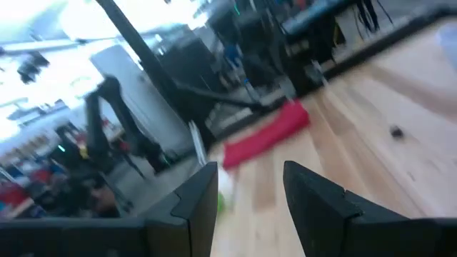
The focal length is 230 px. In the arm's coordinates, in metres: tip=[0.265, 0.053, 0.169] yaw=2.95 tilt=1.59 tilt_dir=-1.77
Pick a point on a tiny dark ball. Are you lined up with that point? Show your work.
Tiny dark ball: at (397, 133)
Going straight down, the gripper lands: below the image
Error right in the image ≈ 0.167 m
Error up in the image ≈ 0.219 m
Image right, in the arm's axes = (cos(yaw), sin(yaw)) = (cos(2.95), sin(2.95)) = (-0.982, 0.190)
Image up, in the arm's axes = (-sin(yaw), cos(yaw)) = (-0.190, -0.982)
Move = error right * image right + error up * image up = 0.167 * (-0.982, 0.190) + 0.219 * (-0.190, -0.982) = (-0.206, -0.183) m
New position = tip + move = (0.265, 0.053) + (-0.206, -0.183) = (0.059, -0.130) m
Distance to move = sqrt((-0.206)^2 + (-0.183)^2) = 0.276 m
Lined up (within 0.02 m)? 0.276 >= 0.02, so no
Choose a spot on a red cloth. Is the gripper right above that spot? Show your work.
Red cloth: at (293, 118)
Going straight down, the gripper lands: below the image
Error right in the image ≈ 0.063 m
Error up in the image ≈ 0.417 m
Image right, in the arm's axes = (cos(yaw), sin(yaw)) = (cos(2.95), sin(2.95)) = (-0.982, 0.190)
Image up, in the arm's axes = (-sin(yaw), cos(yaw)) = (-0.190, -0.982)
Move = error right * image right + error up * image up = 0.063 * (-0.982, 0.190) + 0.417 * (-0.190, -0.982) = (-0.141, -0.398) m
New position = tip + move = (0.265, 0.053) + (-0.141, -0.398) = (0.124, -0.345) m
Distance to move = sqrt((-0.141)^2 + (-0.398)^2) = 0.422 m
Lined up (within 0.02 m)? 0.422 >= 0.02, so no
